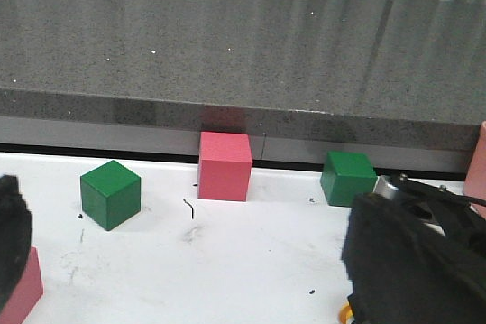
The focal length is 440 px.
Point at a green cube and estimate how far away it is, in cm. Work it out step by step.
Position in the image: (110, 188)
Endpoints: (83, 209), (140, 180)
Size in the image = sqrt((140 - 83)**2 + (209 - 180)**2) = 64 px
Actual size ~ 7.1 cm
Depth = focal length * actual size / size in the image = 440 * 7.1 / 64 = 48.8 cm
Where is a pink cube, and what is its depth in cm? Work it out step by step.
Position in the image: (224, 171)
Endpoints: (223, 200), (227, 134)
Size in the image = sqrt((227 - 223)**2 + (200 - 134)**2) = 66 px
Actual size ~ 8.0 cm
Depth = focal length * actual size / size in the image = 440 * 8.0 / 66 = 53.3 cm
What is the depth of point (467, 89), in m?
0.646
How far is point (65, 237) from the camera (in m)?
0.467
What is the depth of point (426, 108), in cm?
58.3
